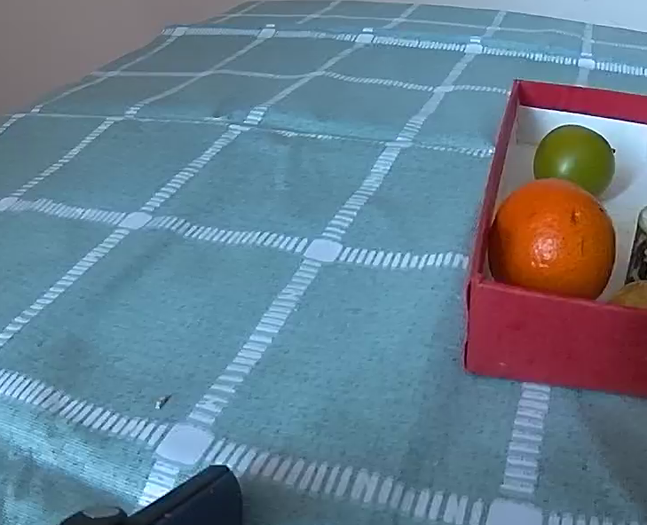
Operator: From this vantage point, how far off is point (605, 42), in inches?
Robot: About 21 inches
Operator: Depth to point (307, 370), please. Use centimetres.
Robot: About 20 centimetres
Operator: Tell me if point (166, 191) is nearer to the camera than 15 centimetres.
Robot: Nope
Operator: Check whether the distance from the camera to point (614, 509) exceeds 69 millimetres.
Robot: Yep
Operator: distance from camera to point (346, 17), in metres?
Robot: About 0.61 metres
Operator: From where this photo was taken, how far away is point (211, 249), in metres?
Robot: About 0.26 metres
